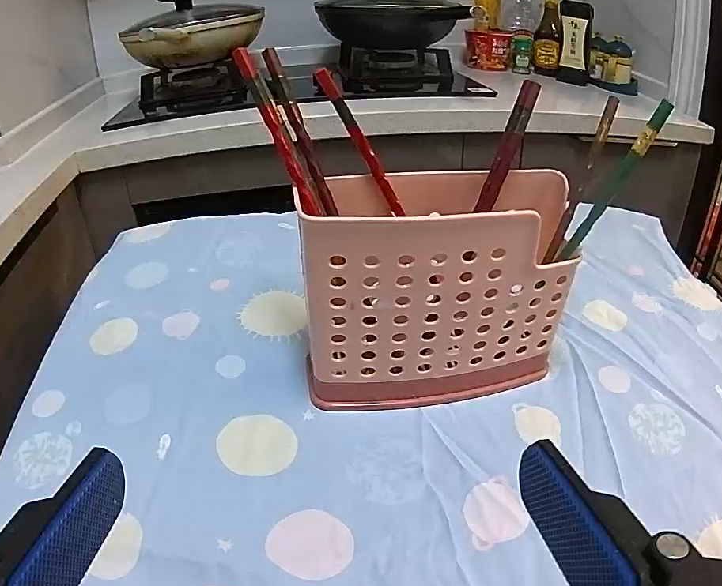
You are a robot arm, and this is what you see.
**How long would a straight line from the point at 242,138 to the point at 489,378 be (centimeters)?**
58.5

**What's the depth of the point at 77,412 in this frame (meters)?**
0.317

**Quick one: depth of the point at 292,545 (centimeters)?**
24.7

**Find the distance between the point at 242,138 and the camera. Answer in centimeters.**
74.7

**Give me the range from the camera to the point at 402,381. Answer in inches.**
12.9

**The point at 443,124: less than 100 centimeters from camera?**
yes

